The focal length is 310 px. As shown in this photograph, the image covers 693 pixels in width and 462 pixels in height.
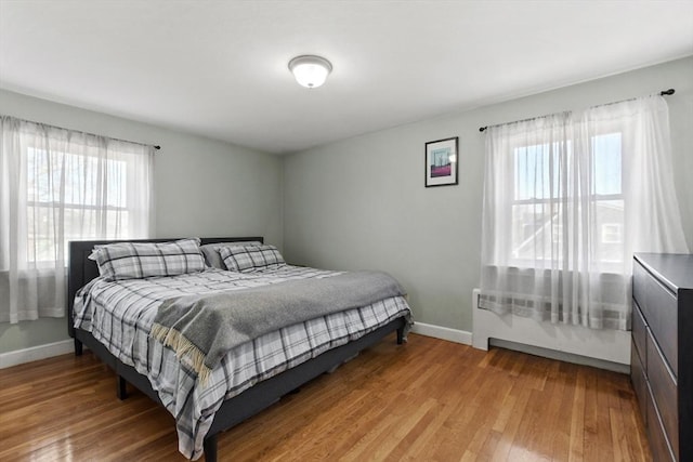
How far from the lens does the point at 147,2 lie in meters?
1.60

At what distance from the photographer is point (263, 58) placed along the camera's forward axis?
2.14 metres

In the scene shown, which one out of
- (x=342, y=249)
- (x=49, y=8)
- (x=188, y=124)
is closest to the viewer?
(x=49, y=8)

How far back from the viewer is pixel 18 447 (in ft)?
5.22

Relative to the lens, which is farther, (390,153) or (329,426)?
(390,153)

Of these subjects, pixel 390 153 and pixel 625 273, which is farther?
pixel 390 153

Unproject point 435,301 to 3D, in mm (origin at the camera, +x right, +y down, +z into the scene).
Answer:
(926, 729, 3264)

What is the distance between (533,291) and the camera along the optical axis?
8.64 feet

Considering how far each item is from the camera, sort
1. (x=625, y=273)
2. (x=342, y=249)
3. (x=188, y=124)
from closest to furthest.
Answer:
1. (x=625, y=273)
2. (x=188, y=124)
3. (x=342, y=249)

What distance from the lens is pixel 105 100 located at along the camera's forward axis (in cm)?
278

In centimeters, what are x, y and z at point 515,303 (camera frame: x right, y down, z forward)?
(146, 63, 272)

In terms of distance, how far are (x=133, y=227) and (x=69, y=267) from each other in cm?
65

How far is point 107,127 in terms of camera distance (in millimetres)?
3113

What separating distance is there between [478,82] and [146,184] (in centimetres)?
334

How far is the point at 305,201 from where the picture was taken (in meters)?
4.50

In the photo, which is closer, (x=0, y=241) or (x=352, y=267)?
(x=0, y=241)

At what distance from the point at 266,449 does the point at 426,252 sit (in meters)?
2.32

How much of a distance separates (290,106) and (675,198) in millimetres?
3019

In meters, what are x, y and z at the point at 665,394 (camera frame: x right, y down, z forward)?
(1.18, 0.61, 1.17)

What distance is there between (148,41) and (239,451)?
7.83 ft

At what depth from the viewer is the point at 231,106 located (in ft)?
9.73

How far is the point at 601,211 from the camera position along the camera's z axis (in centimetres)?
237

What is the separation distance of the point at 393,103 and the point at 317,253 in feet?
7.29
